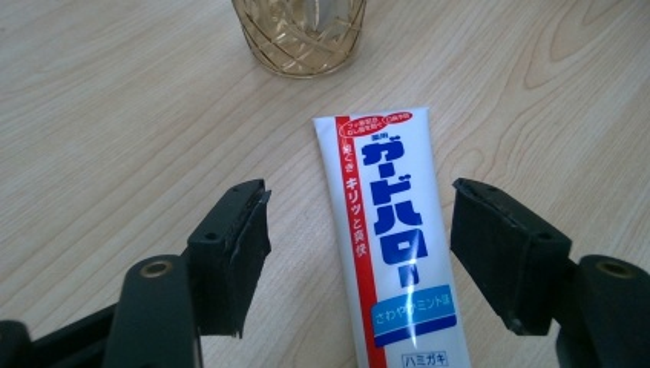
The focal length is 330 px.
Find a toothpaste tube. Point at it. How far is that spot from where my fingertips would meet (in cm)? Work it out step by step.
Where the fingertips would meet: at (353, 206), depth ≈ 11.4 cm
Toothpaste tube: at (376, 144), depth ≈ 15.8 cm
Ahead = object depth - fingertip depth = 15.8 - 11.4 = 4.4 cm
Right of the fingertips ≈ 1.5 cm
Down from the fingertips ≈ -2.6 cm
Total distance = √(ahead² + right² + down²) = √(4.4² + 1.5² + (-2.6)²) = 5.3 cm
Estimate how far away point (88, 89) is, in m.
0.199
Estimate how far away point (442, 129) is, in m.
0.183
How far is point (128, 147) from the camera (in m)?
0.183
